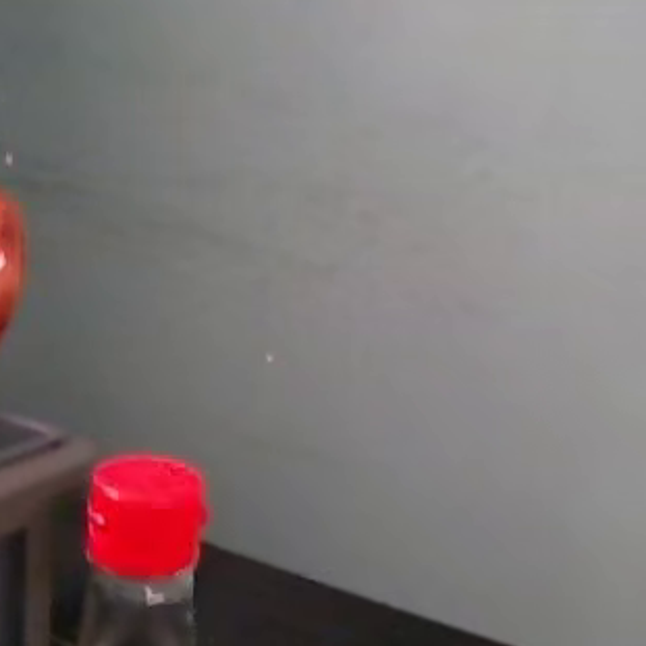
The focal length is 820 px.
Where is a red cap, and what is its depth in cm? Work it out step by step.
Position in the image: (146, 499)
Edges: (147, 455), (147, 576)
Size in the image = 576 - 455 = 121 px
Physical size ≈ 3.2 cm
Depth = focal length × physical size / size in the image = 820 × 3.2 / 121 = 21.7 cm
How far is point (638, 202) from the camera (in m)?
0.66
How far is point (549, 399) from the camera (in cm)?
72.5
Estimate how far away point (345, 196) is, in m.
0.73
